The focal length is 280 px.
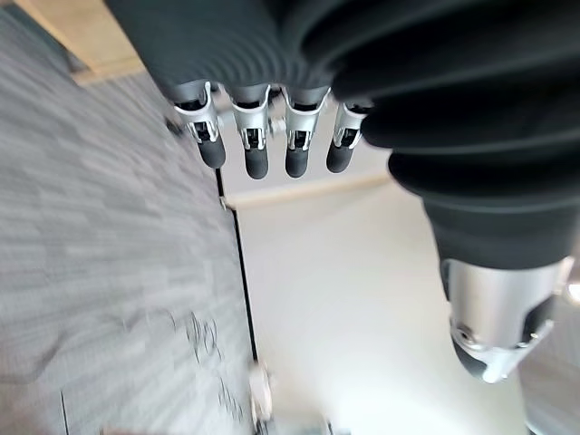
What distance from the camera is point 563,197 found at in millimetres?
66

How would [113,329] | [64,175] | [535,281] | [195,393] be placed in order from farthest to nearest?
[195,393] > [113,329] > [64,175] > [535,281]

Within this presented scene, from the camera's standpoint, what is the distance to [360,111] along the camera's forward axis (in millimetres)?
127

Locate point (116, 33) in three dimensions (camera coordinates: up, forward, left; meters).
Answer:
(0.584, 0.829, 0.523)

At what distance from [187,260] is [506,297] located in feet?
5.16

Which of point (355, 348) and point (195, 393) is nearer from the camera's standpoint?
point (195, 393)

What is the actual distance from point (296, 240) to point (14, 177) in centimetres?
193.1

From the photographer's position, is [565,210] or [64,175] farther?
[64,175]

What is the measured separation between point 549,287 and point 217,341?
1868mm

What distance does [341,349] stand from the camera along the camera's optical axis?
2.38 m

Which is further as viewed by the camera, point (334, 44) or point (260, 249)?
point (260, 249)

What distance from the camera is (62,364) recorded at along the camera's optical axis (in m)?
0.73

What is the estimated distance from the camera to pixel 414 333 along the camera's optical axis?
7.675 feet

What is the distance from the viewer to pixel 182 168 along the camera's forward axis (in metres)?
1.67

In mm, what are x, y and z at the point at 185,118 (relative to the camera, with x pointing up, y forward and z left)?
(51, 125, 48)

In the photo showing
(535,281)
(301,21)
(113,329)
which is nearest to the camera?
(301,21)

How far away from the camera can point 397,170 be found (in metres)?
0.10

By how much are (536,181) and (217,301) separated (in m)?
1.93

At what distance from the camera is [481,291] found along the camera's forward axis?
11.3 cm

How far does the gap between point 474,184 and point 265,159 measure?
0.408 ft

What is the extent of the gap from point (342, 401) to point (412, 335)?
0.79 meters

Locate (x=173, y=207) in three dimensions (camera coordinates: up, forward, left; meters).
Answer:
(0.137, 1.471, 0.631)

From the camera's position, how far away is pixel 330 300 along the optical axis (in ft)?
7.93
